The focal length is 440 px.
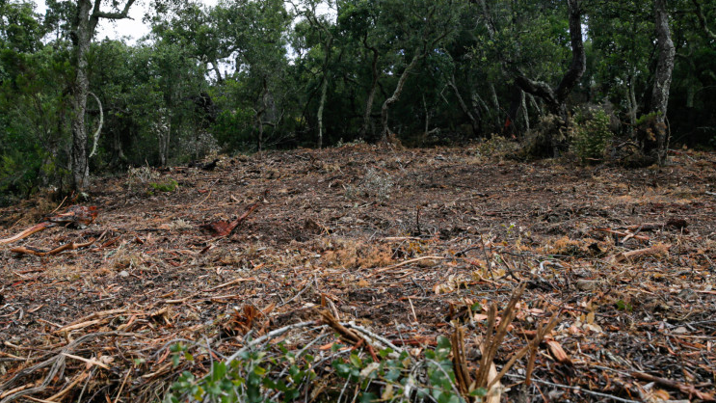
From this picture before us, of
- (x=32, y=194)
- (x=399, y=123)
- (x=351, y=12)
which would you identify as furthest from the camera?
(x=399, y=123)

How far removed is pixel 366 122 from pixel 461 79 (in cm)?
535

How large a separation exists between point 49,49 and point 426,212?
50.1 ft

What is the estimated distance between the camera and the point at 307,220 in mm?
4606

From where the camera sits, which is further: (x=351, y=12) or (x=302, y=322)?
(x=351, y=12)

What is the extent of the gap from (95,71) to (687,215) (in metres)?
9.19

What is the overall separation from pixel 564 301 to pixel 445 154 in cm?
949

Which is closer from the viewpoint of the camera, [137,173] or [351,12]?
[137,173]

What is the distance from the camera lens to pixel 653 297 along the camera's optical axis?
2144 mm

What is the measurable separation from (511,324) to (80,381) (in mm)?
1751

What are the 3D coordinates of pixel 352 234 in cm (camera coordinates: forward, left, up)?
(406, 6, -31)

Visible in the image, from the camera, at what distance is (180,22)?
10804 millimetres

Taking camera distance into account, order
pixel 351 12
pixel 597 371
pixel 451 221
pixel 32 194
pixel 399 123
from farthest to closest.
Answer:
pixel 399 123, pixel 351 12, pixel 32 194, pixel 451 221, pixel 597 371

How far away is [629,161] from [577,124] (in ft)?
4.73

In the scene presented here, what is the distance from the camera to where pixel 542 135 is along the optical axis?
9432mm

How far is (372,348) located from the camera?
1551mm

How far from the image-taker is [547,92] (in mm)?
9680

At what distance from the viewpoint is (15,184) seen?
1037cm

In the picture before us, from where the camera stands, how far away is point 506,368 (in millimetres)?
1299

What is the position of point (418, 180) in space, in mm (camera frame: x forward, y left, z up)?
(7625, -1021, 355)

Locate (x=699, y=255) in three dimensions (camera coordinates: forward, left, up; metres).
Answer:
(2.86, -2.08, -0.33)

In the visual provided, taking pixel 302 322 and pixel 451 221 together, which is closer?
pixel 302 322

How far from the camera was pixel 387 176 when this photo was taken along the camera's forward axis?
22.8 feet
